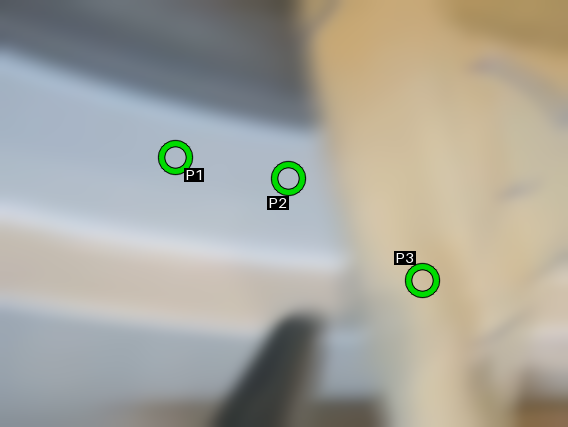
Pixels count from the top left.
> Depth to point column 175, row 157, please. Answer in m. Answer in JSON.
{"value_m": 0.175}
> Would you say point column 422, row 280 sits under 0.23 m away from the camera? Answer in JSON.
{"value": true}
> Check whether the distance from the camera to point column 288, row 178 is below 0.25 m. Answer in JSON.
{"value": true}
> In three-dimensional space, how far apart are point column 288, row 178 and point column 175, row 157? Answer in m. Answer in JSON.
{"value_m": 0.026}
